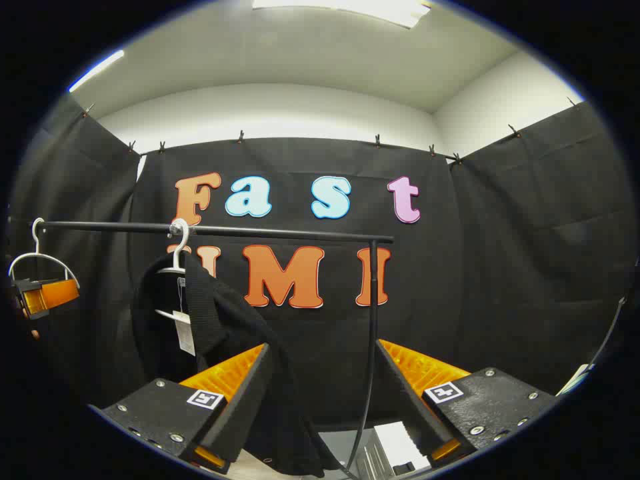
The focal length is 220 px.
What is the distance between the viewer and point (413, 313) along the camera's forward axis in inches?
39.62

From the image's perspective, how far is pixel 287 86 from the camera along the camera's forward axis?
146.0 cm

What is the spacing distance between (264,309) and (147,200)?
97.4 centimetres

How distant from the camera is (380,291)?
101.8 centimetres

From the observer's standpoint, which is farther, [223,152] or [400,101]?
[400,101]

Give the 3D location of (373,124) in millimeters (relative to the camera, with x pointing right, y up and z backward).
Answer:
(499, 1232, -1678)

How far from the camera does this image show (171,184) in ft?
3.170

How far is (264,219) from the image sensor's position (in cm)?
103.1

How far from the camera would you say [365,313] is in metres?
0.990

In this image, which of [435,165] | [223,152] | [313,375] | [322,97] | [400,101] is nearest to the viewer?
[313,375]

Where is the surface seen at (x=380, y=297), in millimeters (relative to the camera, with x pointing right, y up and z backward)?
(306, -325, -1010)

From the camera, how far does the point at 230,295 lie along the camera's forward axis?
26.9cm

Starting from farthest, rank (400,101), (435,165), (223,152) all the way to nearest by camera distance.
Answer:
(400,101), (435,165), (223,152)

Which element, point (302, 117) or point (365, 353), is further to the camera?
point (302, 117)

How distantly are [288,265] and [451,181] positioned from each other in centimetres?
126.8

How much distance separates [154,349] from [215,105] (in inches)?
69.45

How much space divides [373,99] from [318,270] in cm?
213.5

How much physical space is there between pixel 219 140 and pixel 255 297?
3.615ft

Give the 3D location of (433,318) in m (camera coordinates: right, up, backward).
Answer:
(0.647, -0.498, -1.005)

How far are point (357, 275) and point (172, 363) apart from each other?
0.890m

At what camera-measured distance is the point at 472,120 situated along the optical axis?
1532mm

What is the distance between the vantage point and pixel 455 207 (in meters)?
1.193

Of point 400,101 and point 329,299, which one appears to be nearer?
point 329,299
